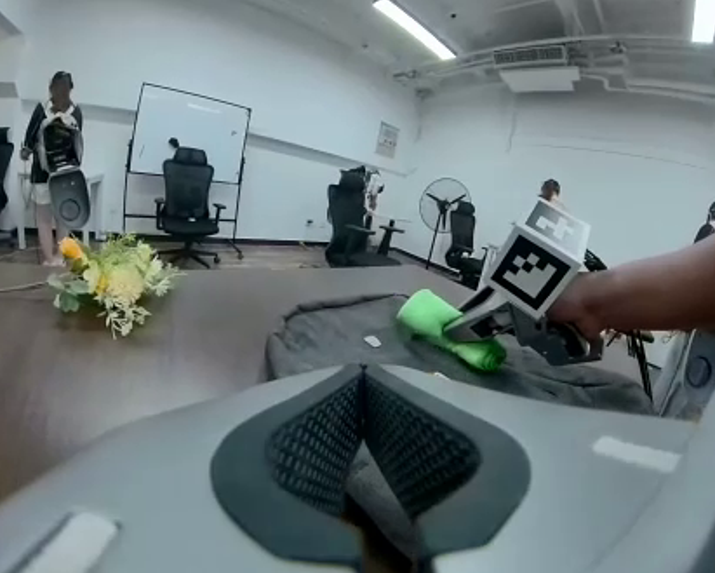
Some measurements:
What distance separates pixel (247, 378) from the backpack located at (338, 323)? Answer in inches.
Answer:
The distance is about 5.6 inches.
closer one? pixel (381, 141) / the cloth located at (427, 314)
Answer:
I'd say the cloth located at (427, 314).
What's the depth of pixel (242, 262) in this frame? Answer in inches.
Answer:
106.2 inches.
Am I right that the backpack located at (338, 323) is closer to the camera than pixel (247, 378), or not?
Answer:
no
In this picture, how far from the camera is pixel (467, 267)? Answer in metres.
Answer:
It's about 2.794 metres away.
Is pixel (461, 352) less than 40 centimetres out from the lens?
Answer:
yes
